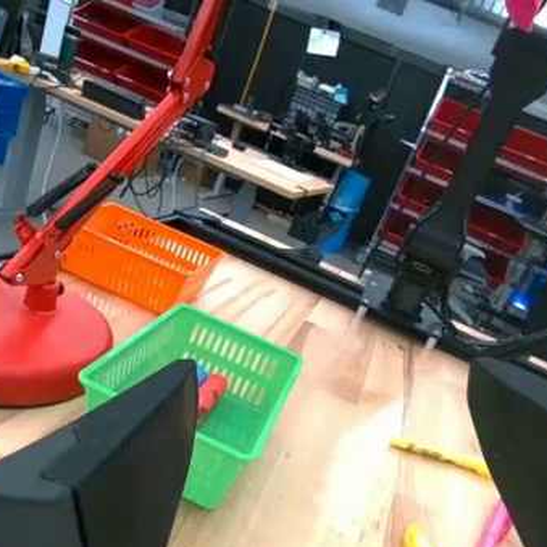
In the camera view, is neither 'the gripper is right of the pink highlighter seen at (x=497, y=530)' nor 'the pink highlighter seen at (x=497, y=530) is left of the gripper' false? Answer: No.
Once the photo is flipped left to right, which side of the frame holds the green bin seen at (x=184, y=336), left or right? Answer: Right.
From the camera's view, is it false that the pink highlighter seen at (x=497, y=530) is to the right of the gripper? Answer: No.
